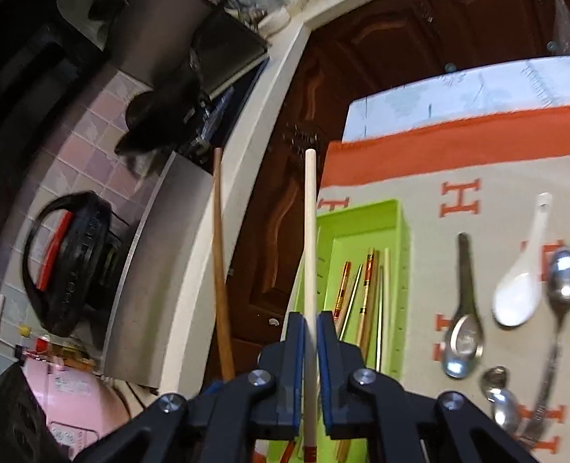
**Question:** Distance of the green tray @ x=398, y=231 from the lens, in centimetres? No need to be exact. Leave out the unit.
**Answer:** 26

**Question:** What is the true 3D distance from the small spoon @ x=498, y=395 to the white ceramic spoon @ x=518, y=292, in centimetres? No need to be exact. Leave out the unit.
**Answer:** 9

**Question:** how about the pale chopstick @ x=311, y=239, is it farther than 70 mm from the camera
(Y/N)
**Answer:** Y

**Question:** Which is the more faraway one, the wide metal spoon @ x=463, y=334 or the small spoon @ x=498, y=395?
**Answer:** wide metal spoon

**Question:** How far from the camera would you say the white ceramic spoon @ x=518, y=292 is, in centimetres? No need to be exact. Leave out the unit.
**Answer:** 18

